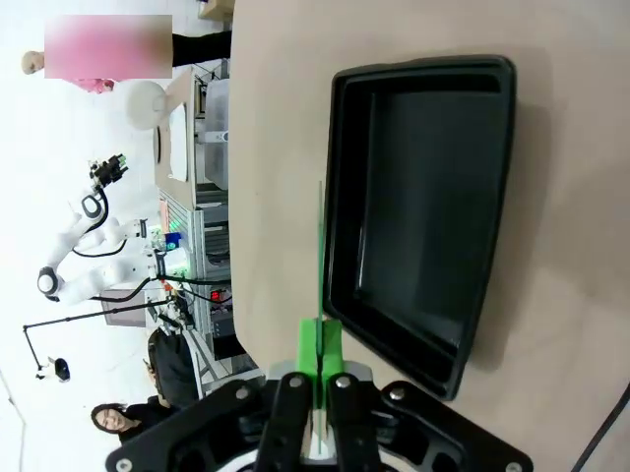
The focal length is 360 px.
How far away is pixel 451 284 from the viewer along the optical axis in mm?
208

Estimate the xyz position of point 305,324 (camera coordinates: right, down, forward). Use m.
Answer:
(-0.003, 0.032, 0.142)

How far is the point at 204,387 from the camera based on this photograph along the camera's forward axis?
1.706 meters

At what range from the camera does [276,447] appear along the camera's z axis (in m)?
0.078

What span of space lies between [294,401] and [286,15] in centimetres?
38.4

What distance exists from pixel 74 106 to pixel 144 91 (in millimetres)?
1276

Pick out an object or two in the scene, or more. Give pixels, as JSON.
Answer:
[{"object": "BCB", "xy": [319, 246]}]

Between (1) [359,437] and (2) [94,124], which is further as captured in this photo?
(2) [94,124]

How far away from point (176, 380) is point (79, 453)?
237.0 cm

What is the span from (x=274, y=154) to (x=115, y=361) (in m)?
2.988

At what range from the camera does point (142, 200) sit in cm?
260.0

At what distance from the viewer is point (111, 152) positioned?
241.1cm

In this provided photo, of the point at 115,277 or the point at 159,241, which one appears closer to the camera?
the point at 115,277

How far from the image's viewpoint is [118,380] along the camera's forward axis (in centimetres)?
264.6

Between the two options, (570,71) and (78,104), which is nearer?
(570,71)

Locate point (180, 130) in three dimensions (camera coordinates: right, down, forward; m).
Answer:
(-0.562, -0.494, 1.364)

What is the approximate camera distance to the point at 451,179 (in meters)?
0.199

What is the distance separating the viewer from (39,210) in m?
2.141
